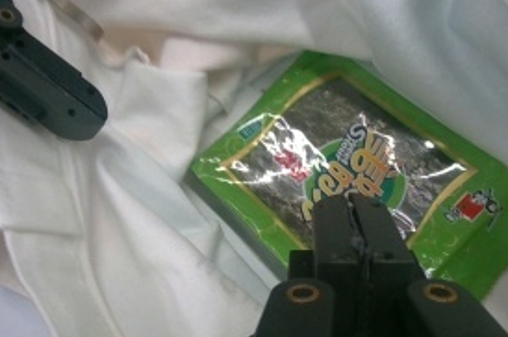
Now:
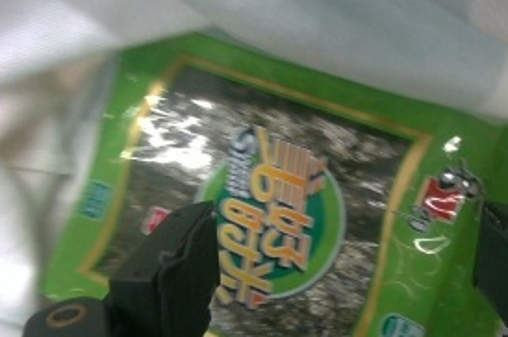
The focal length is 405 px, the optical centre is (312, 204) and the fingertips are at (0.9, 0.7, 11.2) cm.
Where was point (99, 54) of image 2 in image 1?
[296, 47]
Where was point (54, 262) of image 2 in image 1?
[203, 153]
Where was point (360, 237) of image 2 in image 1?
[410, 211]
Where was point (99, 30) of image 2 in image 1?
[307, 35]
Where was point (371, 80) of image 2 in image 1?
[453, 122]
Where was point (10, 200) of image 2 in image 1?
[202, 105]
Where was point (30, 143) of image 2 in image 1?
[220, 83]
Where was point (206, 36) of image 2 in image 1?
[357, 64]
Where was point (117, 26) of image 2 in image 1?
[316, 38]
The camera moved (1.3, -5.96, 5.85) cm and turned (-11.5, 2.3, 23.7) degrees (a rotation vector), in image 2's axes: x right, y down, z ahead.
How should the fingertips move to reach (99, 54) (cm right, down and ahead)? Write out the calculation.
Same point in image 1: (296, 47)
Lens distortion: small
With the camera's turn undone = (296, 47) rotated by (11.5, -2.3, -23.7) degrees = (191, -28)
Parallax in x = 191 - 99 = 92 px
Pixels from centre = 191 - 312 = -121 px
Depth = (focal length * move right - pixels from centre * move ahead) / parallax = (405 * 1.3 - (-121) * 5.85) / 92 = (526.5 - (-707.85)) / 92 = 1234.35 / 92 = 13.4 cm
Right of the camera = (x - centre x) * depth / focal length = (99 - 312) * 13.4 / 405 = -7.0 cm
Down from the camera = (y - centre y) * depth / focal length = (54 - 204) * 13.4 / 405 = -5.0 cm
Offset = (right, down, depth) - fingertips = (-7.0, -5.0, 13.4) - (0.9, 0.7, 11.2) = (-7.9, -5.7, 2.2) cm
Would closing now pinch that exact spot? no
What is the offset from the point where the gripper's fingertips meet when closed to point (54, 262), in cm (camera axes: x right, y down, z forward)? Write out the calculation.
Same point in image 1: (203, 153)
Lens distortion: small
With the camera's turn undone = (203, 153) rotated by (11.5, -2.3, -23.7) degrees = (153, 123)
Parallax in y = 123 - 262 = -139 px
Pixels from centre = 123 - 204 = -81 px
Depth = (focal length * move down - pixels from centre * move ahead) / parallax = (405 * (-5.96) - (-81) * 5.85) / (-139) = (-2413.8 - (-473.85)) / (-139) = -1939.95 / (-139) = 14.0 cm
Right of the camera = (x - centre x) * depth / focal length = (54 - 312) * 14.0 / 405 = -8.9 cm
Down from the camera = (y - centre y) * depth / focal length = (262 - 204) * 14.0 / 405 = 2.0 cm
Offset = (right, down, depth) - fingertips = (-8.9, 2.0, 14.0) - (0.9, 0.7, 11.2) = (-9.8, 1.3, 2.8) cm
Would closing now pinch that exact spot? no
